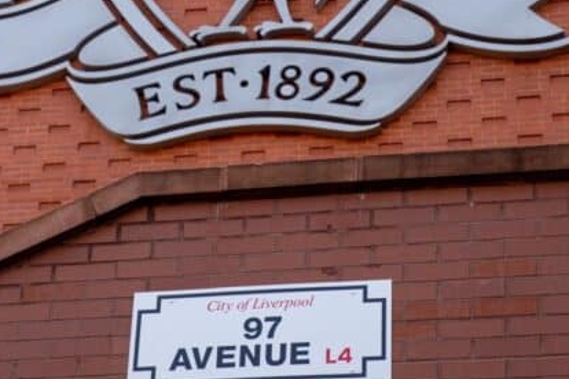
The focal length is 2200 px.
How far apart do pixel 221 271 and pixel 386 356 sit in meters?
1.33

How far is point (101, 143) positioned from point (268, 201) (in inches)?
56.1

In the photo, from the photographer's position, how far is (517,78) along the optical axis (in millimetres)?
15270

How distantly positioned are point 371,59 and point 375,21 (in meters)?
0.35

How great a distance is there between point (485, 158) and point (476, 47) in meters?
0.99

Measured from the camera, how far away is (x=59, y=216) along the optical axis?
49.3ft

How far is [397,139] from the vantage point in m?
15.2

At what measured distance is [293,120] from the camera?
50.1ft

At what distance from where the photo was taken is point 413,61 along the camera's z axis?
1531 cm

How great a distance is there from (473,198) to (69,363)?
2889mm

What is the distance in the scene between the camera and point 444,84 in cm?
1534

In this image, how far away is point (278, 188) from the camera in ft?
48.8

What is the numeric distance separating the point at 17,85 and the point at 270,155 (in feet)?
6.51

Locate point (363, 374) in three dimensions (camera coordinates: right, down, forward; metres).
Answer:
(0.50, 1.18, 14.07)

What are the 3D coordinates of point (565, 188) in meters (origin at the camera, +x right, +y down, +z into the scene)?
(1.86, 0.00, 14.58)

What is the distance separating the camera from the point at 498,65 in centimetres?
1535

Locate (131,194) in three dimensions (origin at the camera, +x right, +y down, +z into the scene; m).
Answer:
(-1.05, 0.03, 15.05)

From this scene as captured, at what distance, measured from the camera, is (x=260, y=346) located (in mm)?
14331
